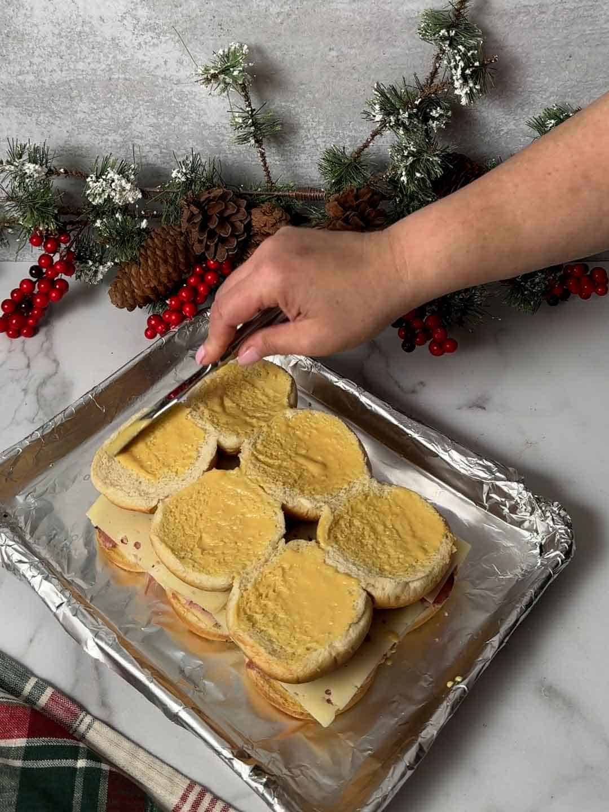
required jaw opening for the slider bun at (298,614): 3 in
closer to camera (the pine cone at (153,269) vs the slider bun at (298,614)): the slider bun
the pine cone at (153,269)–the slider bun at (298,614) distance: 10 in
